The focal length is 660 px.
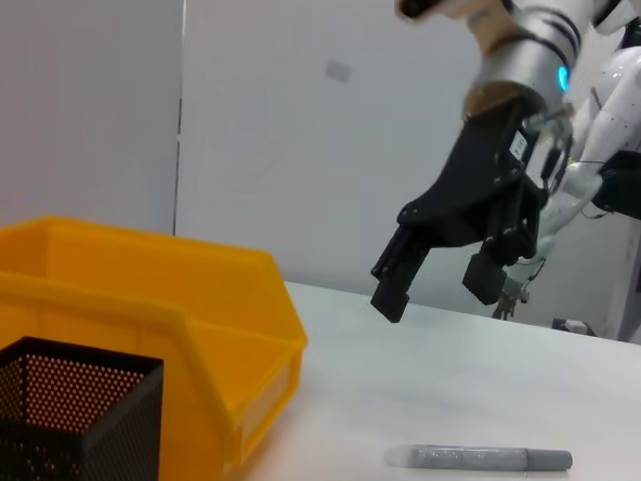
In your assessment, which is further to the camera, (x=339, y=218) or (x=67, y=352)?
(x=339, y=218)

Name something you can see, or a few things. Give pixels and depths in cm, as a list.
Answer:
- pen holder (64, 415): 32.1 cm
- glue stick (480, 456): 44.5 cm
- trash can (119, 297): 35.4 cm

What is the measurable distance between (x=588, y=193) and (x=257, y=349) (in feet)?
5.027

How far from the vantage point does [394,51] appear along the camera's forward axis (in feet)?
2.569

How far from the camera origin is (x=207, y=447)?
0.360 metres

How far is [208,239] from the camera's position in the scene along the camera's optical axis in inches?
34.44

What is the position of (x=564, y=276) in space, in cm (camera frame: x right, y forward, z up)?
(90.9, 247.6, -13.5)

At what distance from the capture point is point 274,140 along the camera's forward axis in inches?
32.78

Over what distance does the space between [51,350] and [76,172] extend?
1.247 ft

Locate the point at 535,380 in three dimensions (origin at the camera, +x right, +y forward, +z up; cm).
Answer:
(19.5, 60.3, -12.7)

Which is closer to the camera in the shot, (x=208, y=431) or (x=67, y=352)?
(x=67, y=352)

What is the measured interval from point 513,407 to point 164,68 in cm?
55.1

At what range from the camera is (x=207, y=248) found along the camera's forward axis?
481mm

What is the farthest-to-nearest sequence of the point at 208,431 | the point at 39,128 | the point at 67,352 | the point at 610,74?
the point at 610,74, the point at 39,128, the point at 208,431, the point at 67,352

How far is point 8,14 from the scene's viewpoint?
0.538 metres

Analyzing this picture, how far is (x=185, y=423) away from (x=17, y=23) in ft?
1.251

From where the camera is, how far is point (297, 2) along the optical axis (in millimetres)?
797

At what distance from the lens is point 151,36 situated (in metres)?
0.760
